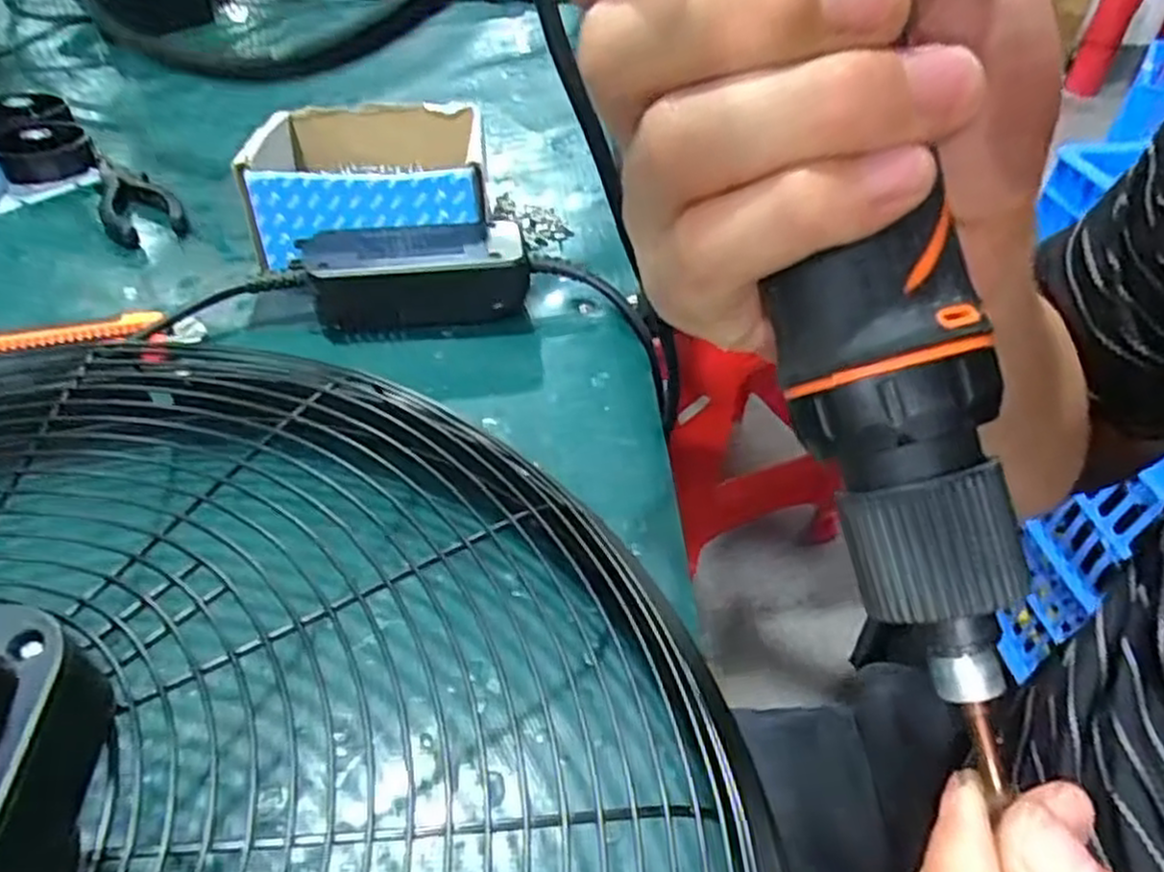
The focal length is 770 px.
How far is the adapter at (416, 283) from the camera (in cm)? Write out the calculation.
Edge pixels: (309, 286), (530, 269)
True size ≈ 12.5 cm
Size in pixels = sqrt((530 - 309)^2 + (286 - 269)^2) = 222 px
Distance = focal length * true size / size in pixels = 770 * 12.5 / 222 = 43.4 cm
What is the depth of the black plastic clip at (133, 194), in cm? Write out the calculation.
Edge pixels: (97, 209), (185, 209)
True size ≈ 6.1 cm
Size in pixels = 185 - 97 = 88 px
Distance = focal length * true size / size in pixels = 770 * 6.1 / 88 = 53.4 cm
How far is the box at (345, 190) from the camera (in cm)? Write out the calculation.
Edge pixels: (243, 201), (483, 140)
True size ≈ 15.7 cm
Size in pixels = sqrt((483 - 243)^2 + (201 - 140)^2) = 248 px
Distance = focal length * true size / size in pixels = 770 * 15.7 / 248 = 48.7 cm
